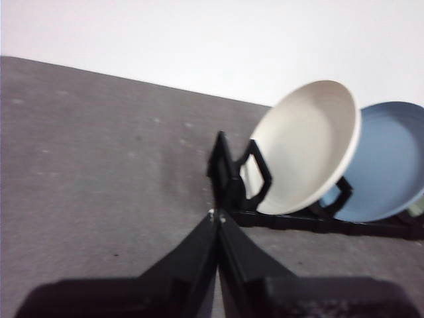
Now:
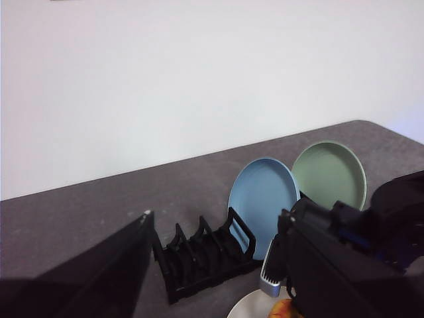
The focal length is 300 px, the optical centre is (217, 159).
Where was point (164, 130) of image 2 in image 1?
[253, 58]
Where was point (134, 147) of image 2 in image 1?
[213, 65]
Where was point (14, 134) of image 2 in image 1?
out of view
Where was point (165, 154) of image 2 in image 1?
[240, 89]
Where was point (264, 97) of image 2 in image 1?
[378, 66]
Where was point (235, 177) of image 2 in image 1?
hidden
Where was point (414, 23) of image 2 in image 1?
out of view
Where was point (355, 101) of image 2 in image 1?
out of view
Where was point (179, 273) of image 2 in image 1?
[240, 197]
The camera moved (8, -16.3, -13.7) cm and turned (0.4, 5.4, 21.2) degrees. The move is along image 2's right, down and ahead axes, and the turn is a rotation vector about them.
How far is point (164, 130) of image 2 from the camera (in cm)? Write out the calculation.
Match in image 1: (253, 58)
Lens distortion: small
Without the rotation = (253, 58) rotated by (-0.4, -5.4, -21.2) degrees = (187, 59)
Parallax in y = 59 - 130 = -71 px
Pixels from centre = 59 - 159 = -100 px
Depth = (focal length * move down - pixels from centre * move ahead) / parallax = (300 * (-16.3) - (-100) * (-13.7)) / (-71) = (-4890 - 1370) / (-71) = -6260 / (-71) = 88.2 cm
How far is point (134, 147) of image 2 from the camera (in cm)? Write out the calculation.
Match in image 1: (213, 65)
Lens distortion: small
Without the rotation = (213, 65) rotated by (-0.4, -5.4, -21.2) degrees = (152, 79)
Parallax in y = 79 - 147 = -68 px
Pixels from centre = 79 - 159 = -80 px
Depth = (focal length * move down - pixels from centre * move ahead) / parallax = (300 * (-16.3) - (-80) * (-13.7)) / (-68) = (-4890 - 1096) / (-68) = -5986 / (-68) = 88.0 cm
